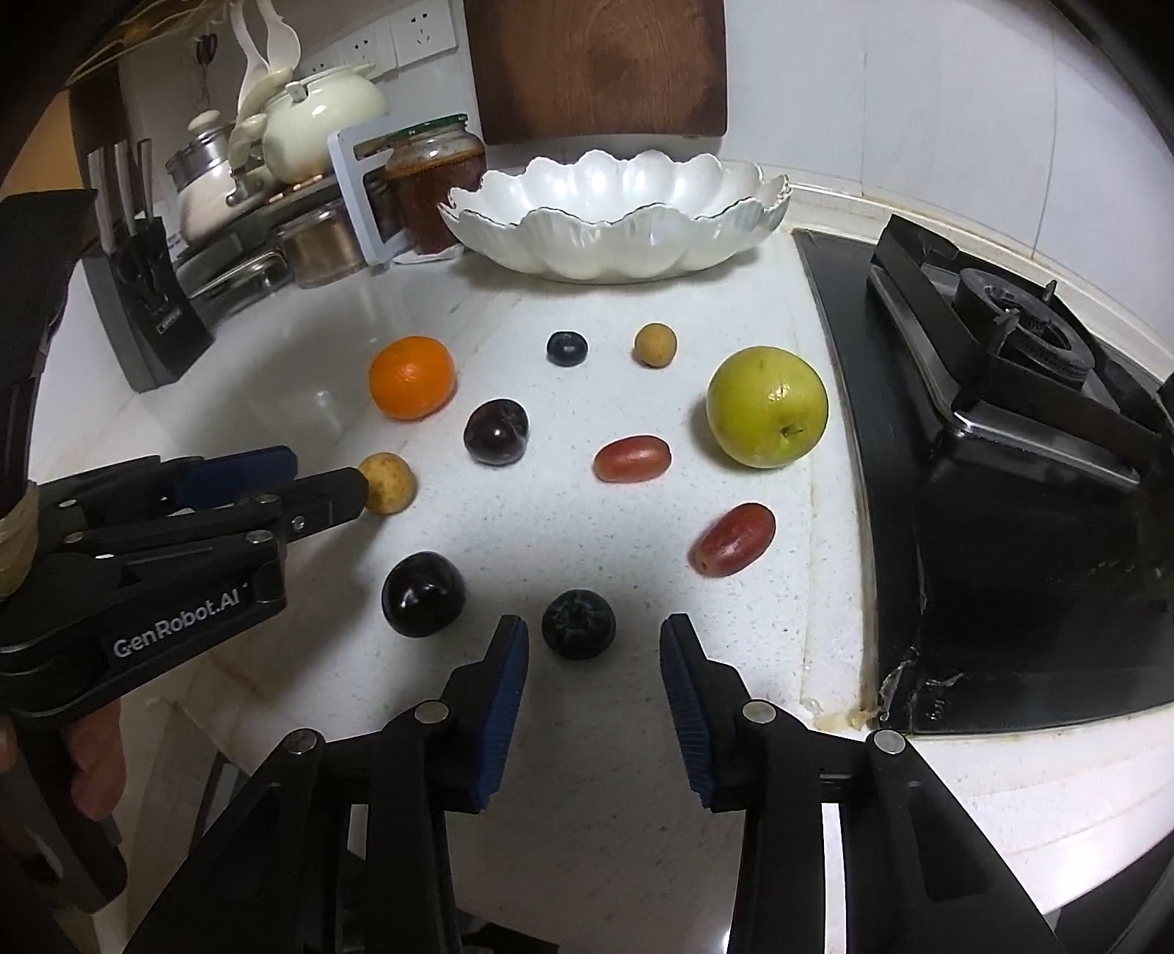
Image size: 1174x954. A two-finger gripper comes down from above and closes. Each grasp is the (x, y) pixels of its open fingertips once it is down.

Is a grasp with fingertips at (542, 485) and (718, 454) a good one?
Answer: No

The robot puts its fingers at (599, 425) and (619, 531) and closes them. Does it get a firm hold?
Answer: Yes

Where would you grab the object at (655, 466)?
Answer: [[636, 426], [641, 520]]

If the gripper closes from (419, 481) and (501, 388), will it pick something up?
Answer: No

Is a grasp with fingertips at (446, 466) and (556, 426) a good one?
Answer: Yes

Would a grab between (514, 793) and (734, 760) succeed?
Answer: No

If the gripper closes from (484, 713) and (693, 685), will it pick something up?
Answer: No

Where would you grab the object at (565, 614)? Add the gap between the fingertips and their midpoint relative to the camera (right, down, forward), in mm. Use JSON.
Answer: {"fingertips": [[513, 651], [645, 608]], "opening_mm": 45, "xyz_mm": [-4, 40, 140]}

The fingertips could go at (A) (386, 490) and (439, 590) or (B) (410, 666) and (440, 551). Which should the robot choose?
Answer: B

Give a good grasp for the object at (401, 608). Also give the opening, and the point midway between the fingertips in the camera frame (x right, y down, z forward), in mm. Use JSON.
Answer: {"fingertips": [[412, 542], [468, 678]], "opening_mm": 61, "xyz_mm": [-54, 34, 148]}

